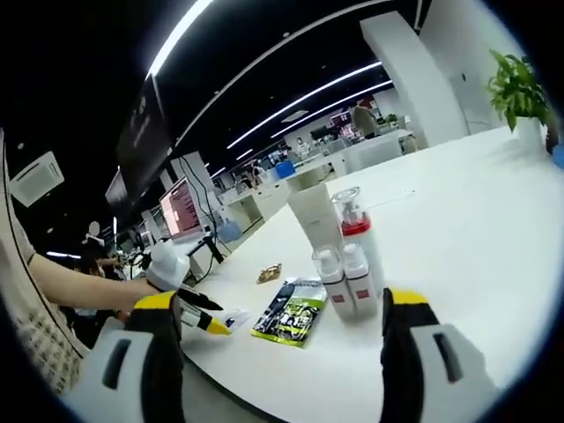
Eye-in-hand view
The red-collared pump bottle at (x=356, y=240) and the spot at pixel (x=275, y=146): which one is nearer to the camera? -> the red-collared pump bottle at (x=356, y=240)
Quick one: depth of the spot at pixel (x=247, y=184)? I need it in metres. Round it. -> approximately 4.17 m
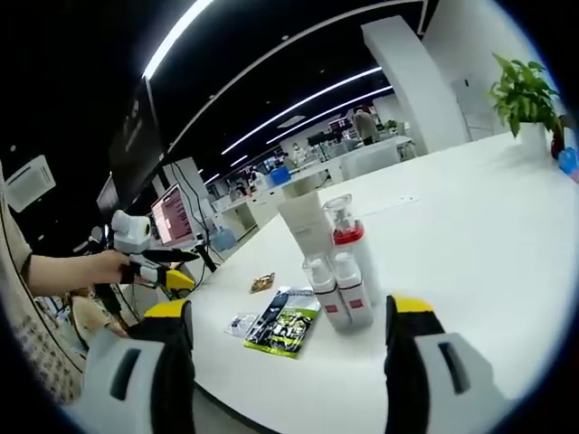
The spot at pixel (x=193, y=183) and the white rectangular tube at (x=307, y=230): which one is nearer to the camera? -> the white rectangular tube at (x=307, y=230)
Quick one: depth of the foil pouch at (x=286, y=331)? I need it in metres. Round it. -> approximately 0.27 m
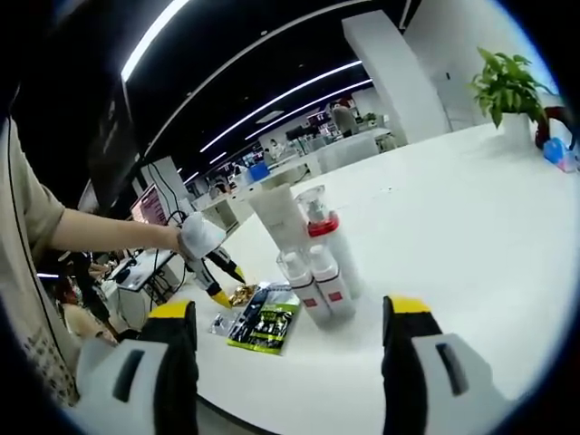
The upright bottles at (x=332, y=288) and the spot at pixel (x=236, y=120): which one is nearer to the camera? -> the upright bottles at (x=332, y=288)
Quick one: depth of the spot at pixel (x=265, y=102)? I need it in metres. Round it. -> approximately 4.33 m
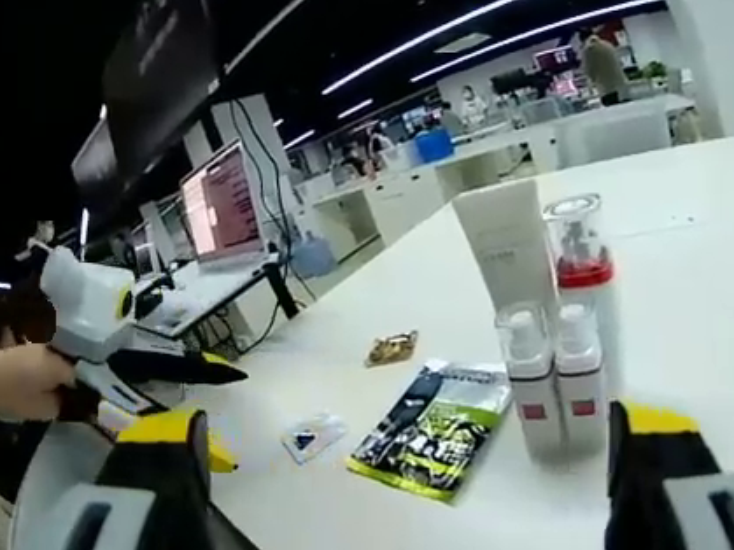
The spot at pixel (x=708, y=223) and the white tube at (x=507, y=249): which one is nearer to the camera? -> the white tube at (x=507, y=249)
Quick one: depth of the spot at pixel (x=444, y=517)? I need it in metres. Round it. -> approximately 0.22 m
